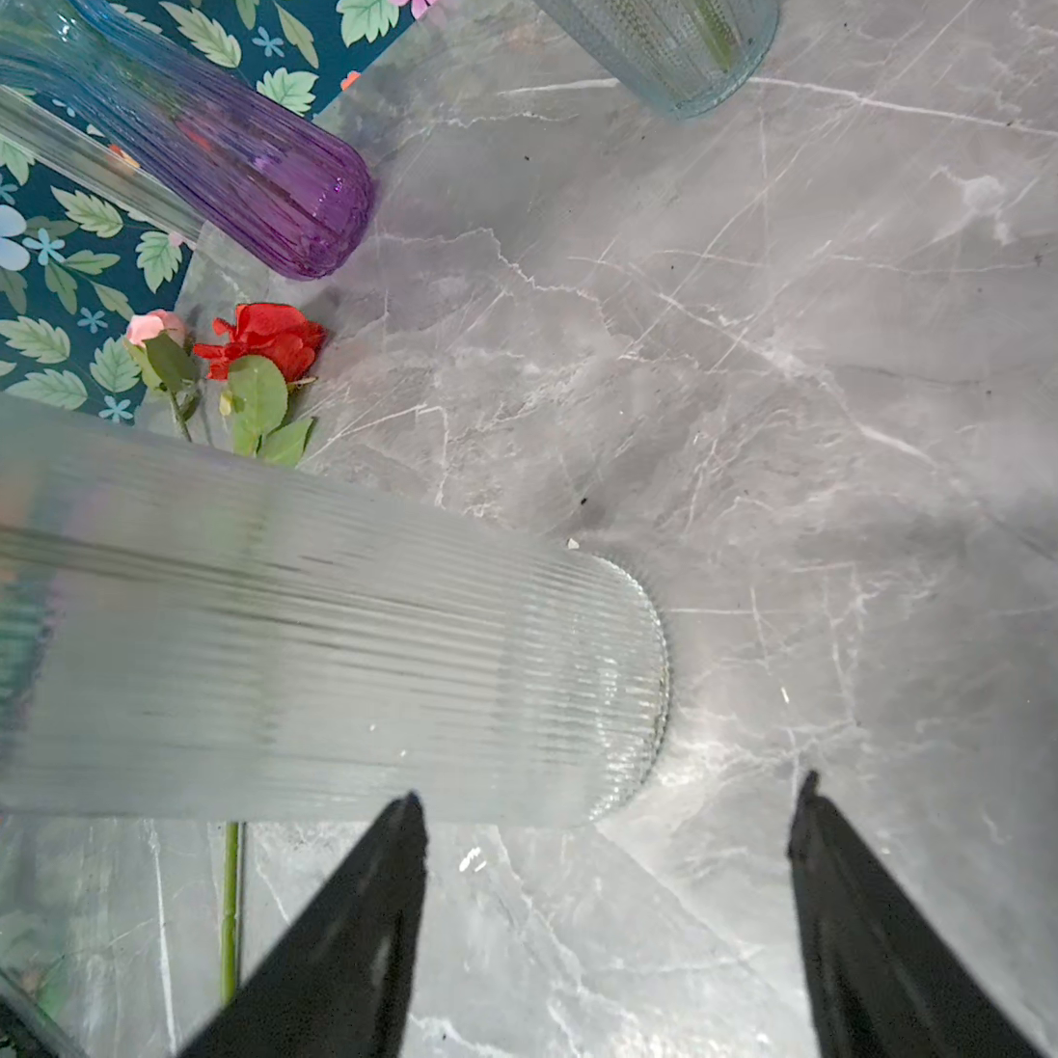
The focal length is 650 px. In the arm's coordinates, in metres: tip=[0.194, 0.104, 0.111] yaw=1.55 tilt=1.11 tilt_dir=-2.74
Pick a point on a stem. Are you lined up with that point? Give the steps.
Stem: pixel (228, 931)
Going straight down, the gripper lands at: (851, 826)
Gap right in the picture ≈ -0.302 m
Gap up in the picture ≈ -0.039 m
Picture right, in the arm's axes = (cos(yaw), sin(yaw)) = (cos(1.55), sin(1.55)) = (0.021, 1.000)
Picture up, in the arm's axes = (-sin(yaw), cos(yaw)) = (-1.000, 0.021)
Move = gap right · picture right + gap up · picture up = -0.302 · (0.021, 1.000) + (-0.039) · (-1.000, 0.021) = (0.033, -0.303) m
New position = tip + move = (0.194, 0.104) + (0.033, -0.303) = (0.227, -0.199) m
Distance to move = √(0.033² + (-0.303)²) = 0.305 m
Lined up (within 0.02 m)? 0.305 ≥ 0.02, so no
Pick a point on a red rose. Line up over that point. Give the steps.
Red rose: pixel (273, 332)
Going straight down, the gripper lands at: (851, 826)
Gap right in the picture ≈ -0.325 m
Gap up in the picture ≈ 0.282 m
Picture right, in the arm's axes = (cos(yaw), sin(yaw)) = (cos(1.55), sin(1.55)) = (0.021, 1.000)
Picture up, in the arm's axes = (-sin(yaw), cos(yaw)) = (-1.000, 0.021)
Move = gap right · picture right + gap up · picture up = -0.325 · (0.021, 1.000) + 0.282 · (-1.000, 0.021) = (-0.289, -0.319) m
New position = tip + move = (0.194, 0.104) + (-0.289, -0.319) = (-0.095, -0.215) m
Distance to move = √((-0.289)² + (-0.319)²) = 0.430 m
Lined up before moving (within 0.02 m)? 0.430 ≥ 0.02, so no
